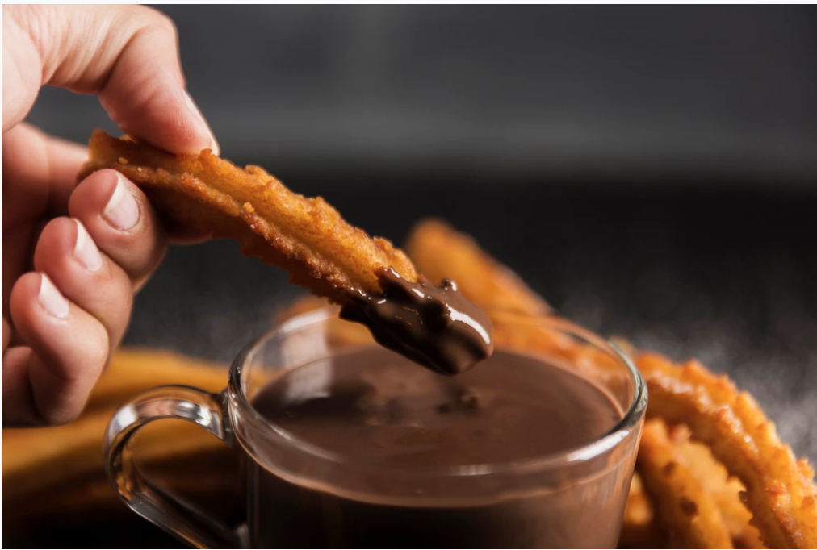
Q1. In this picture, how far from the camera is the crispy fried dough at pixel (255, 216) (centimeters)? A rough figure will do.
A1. approx. 26 cm

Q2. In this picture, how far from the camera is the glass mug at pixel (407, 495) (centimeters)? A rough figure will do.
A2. approx. 24 cm

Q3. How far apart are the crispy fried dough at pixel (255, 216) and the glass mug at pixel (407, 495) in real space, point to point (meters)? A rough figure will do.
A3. approx. 0.07 m

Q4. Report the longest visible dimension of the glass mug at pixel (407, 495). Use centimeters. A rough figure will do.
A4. approx. 10 cm

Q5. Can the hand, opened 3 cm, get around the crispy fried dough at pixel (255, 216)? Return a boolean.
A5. true

